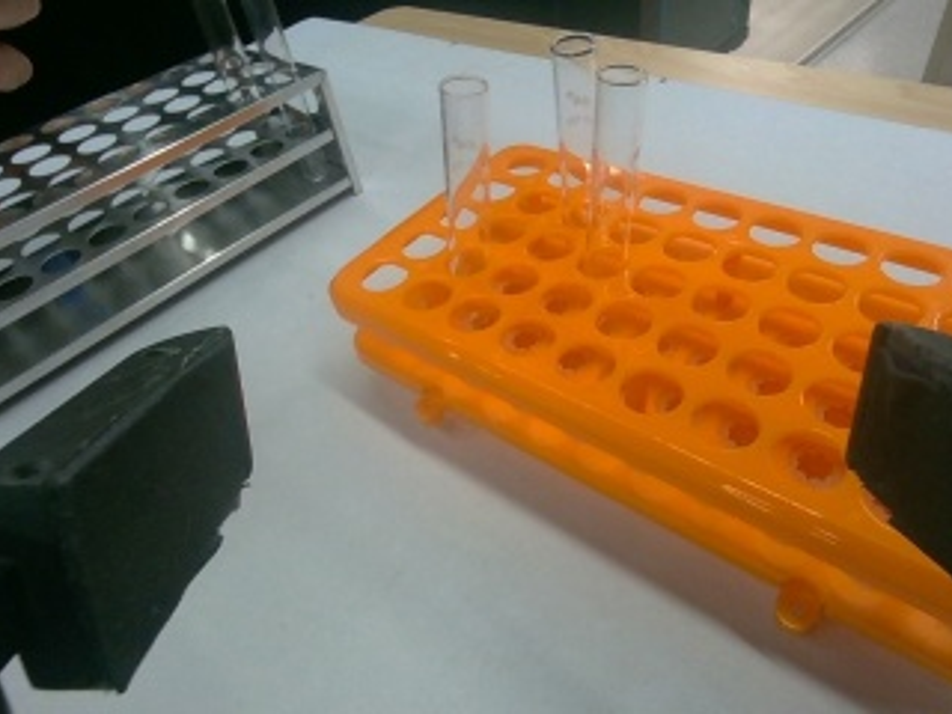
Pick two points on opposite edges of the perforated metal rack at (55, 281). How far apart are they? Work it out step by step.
True size ≈ 11.1 cm
Edges: (32, 130), (145, 313)
Size in the image = √((145 - 32)² + (313 - 130)²) = 215 px
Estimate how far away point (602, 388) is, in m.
0.189
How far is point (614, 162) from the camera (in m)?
0.202
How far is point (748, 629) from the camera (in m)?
0.183
